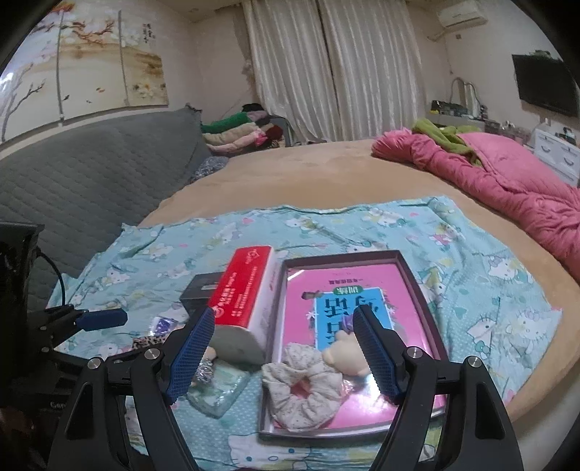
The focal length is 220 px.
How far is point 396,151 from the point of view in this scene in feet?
3.09

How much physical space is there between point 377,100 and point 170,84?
95.59 inches

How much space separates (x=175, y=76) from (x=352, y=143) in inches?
73.71

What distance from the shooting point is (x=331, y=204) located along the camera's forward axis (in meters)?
0.67

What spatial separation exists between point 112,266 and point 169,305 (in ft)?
1.03

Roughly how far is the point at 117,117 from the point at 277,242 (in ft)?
4.26

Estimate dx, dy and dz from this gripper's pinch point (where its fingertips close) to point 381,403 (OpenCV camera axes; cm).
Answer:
(11.1, 14.7, 6.9)

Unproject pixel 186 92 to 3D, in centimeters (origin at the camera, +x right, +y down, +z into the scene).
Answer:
(-108.1, -170.0, 183.0)

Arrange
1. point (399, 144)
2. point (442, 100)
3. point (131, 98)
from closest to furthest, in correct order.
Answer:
point (399, 144)
point (131, 98)
point (442, 100)

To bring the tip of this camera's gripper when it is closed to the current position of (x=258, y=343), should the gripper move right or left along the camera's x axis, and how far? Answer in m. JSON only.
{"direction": "left", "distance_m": 0.035}

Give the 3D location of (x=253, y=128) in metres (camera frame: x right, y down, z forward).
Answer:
(-0.289, -1.081, 1.802)

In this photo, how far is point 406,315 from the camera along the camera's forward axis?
298 mm

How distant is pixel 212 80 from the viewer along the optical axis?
2.19m

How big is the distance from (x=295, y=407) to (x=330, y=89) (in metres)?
3.01

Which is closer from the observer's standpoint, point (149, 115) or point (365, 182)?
point (365, 182)

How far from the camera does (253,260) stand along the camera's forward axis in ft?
1.17

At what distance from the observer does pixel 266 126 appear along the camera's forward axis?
87.21 inches

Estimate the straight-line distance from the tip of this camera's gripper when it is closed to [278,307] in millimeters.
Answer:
223

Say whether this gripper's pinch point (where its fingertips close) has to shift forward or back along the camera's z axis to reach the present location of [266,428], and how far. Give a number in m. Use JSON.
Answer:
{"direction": "forward", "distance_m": 0.055}

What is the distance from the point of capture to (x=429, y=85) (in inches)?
78.82

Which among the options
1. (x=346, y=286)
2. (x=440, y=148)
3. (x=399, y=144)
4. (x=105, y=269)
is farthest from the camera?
(x=399, y=144)

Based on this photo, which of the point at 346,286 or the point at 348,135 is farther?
the point at 348,135

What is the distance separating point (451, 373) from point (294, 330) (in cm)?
27.1

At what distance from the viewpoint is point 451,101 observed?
205.5 cm

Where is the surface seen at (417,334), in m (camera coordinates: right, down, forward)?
(0.190, 0.125, 0.265)

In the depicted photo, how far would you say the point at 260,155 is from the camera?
1.60 m

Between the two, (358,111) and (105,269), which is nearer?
(105,269)
